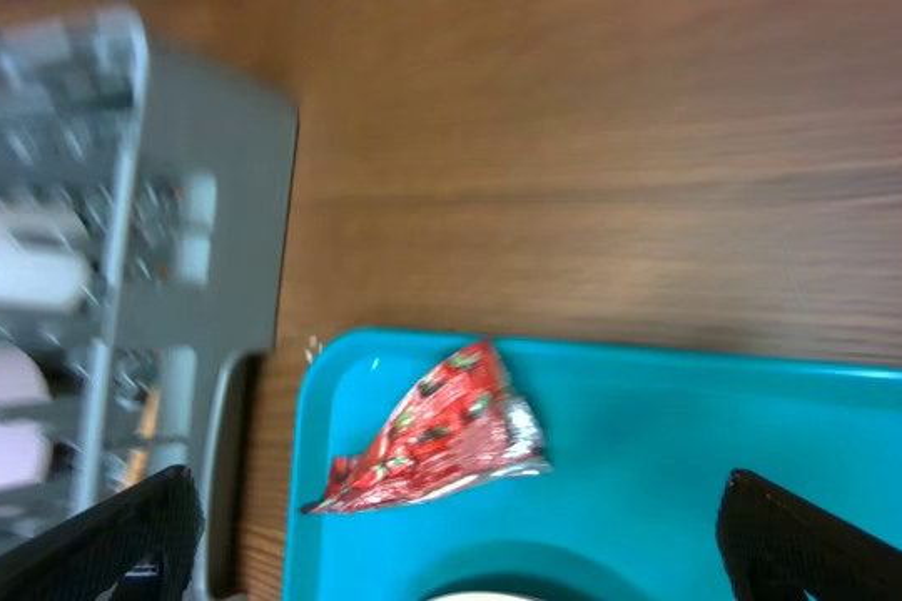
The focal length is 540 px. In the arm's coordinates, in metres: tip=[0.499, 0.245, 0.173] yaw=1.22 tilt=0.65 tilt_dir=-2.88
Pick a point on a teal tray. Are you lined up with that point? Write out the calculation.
Teal tray: at (867, 436)
Spot straight below the gripper: (608, 403)
Gap right in the picture ≈ 0.101 m
Gap up in the picture ≈ -0.009 m
Picture right, in the arm's axes = (cos(yaw), sin(yaw)) = (cos(1.22), sin(1.22)) = (0.344, 0.939)
Picture up, in the arm's axes = (-sin(yaw), cos(yaw)) = (-0.939, 0.344)
Move = gap right · picture right + gap up · picture up = 0.101 · (0.344, 0.939) + (-0.009) · (-0.939, 0.344) = (0.043, 0.092) m
Target = tip + move = (0.499, 0.245) + (0.043, 0.092) = (0.542, 0.337) m
Distance to move = √(0.043² + 0.092²) = 0.102 m
Lined up (within 0.02 m)? 0.102 ≥ 0.02, so no
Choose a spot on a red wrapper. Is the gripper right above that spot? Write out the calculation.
Red wrapper: at (458, 439)
Spot straight below the gripper: (608, 403)
Gap right in the picture ≈ -0.068 m
Gap up in the picture ≈ -0.018 m
Picture right, in the arm's axes = (cos(yaw), sin(yaw)) = (cos(1.22), sin(1.22)) = (0.344, 0.939)
Picture up, in the arm's axes = (-sin(yaw), cos(yaw)) = (-0.939, 0.344)
Move = gap right · picture right + gap up · picture up = -0.068 · (0.344, 0.939) + (-0.018) · (-0.939, 0.344) = (-0.006, -0.070) m
Target = tip + move = (0.499, 0.245) + (-0.006, -0.070) = (0.493, 0.175) m
Distance to move = √((-0.006)² + (-0.070)²) = 0.070 m
Lined up (within 0.02 m)? 0.070 ≥ 0.02, so no
